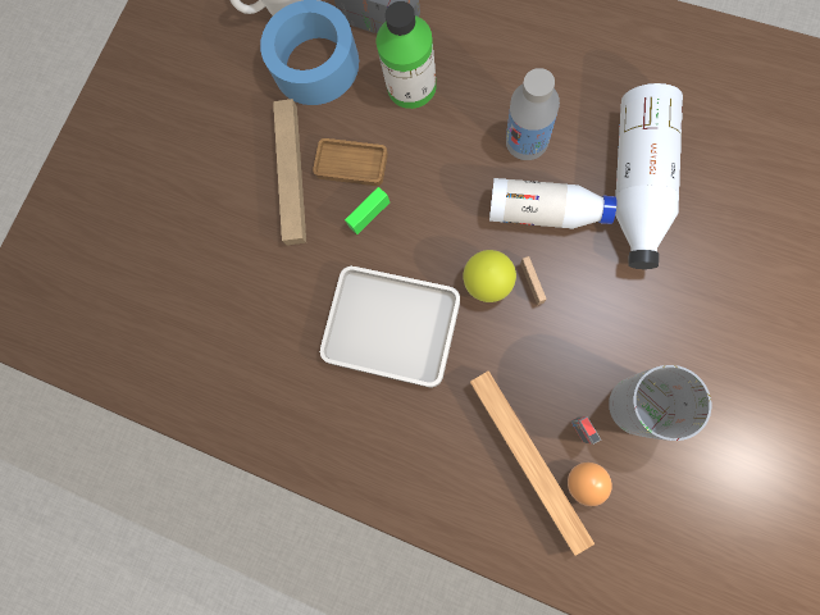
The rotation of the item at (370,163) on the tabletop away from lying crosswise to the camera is 10°.
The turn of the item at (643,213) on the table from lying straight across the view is 83°.
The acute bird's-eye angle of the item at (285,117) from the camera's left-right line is 84°.
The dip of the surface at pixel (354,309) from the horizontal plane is 0°.
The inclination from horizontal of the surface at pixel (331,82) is 89°.
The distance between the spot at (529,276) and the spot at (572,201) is 3.5 inches.
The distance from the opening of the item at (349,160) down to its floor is 0.3 inches.
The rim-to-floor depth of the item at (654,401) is 4.0 inches.
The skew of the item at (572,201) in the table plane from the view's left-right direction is 8°.
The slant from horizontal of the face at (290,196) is 0°.
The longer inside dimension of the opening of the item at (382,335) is 5.1 inches.
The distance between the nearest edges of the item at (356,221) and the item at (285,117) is 2.0 inches.
